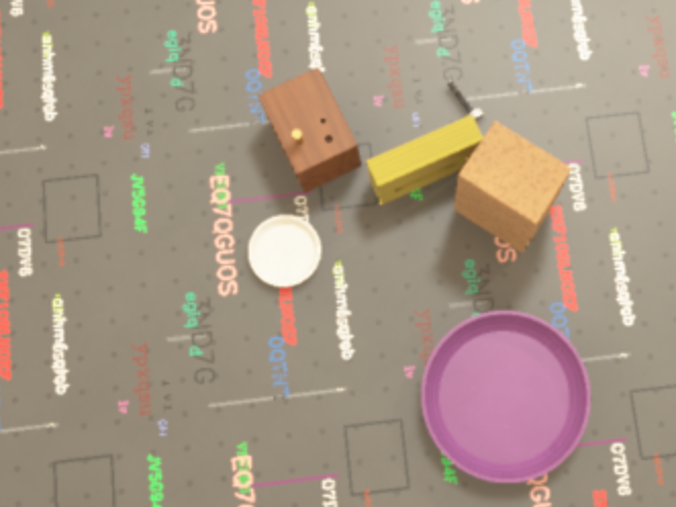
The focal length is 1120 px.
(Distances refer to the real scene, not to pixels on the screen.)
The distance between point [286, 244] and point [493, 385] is 195 mm.
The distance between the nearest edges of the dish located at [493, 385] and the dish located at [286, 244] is 113 mm.
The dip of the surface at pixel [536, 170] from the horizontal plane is 0°.
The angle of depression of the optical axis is 79°.
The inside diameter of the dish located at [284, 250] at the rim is 52 mm.
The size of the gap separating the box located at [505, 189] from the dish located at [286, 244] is 110 mm.
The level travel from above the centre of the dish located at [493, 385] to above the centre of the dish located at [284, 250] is 204 mm.
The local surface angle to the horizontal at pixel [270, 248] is 1°.
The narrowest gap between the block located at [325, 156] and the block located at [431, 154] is 15 mm.
